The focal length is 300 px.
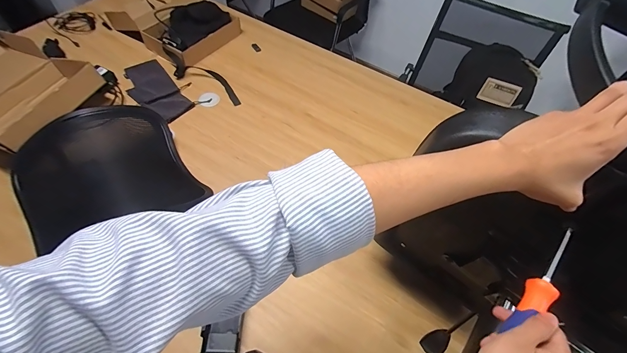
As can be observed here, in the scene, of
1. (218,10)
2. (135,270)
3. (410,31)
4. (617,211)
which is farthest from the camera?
(410,31)

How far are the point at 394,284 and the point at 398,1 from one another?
2041 mm

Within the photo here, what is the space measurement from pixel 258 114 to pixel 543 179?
0.89 metres

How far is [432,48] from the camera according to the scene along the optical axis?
4.498 ft

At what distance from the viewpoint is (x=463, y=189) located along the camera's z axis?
277 millimetres

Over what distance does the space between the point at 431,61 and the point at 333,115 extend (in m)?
0.68

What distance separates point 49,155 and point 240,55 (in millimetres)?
709

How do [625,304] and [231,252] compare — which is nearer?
[231,252]

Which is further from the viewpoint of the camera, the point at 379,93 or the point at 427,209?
the point at 379,93

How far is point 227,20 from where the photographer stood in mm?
1241

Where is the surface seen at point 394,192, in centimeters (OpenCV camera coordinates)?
(6.7, 1.3, 24.9)

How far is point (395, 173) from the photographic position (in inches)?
10.17

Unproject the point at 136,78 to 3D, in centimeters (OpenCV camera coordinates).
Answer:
(-61.9, -34.3, 104.9)

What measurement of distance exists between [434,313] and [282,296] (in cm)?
35.3

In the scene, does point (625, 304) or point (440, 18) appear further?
point (440, 18)

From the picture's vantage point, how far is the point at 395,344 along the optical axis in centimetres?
65.4

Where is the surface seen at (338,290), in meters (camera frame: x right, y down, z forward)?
(0.059, 0.273, 0.716)

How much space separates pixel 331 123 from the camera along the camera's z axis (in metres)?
1.05

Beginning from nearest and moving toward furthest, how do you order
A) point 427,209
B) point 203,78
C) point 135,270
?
point 135,270
point 427,209
point 203,78

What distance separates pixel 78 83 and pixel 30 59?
0.35 metres

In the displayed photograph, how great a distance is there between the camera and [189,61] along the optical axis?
109.2 centimetres

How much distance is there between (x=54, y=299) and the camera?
168mm

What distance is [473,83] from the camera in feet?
3.90
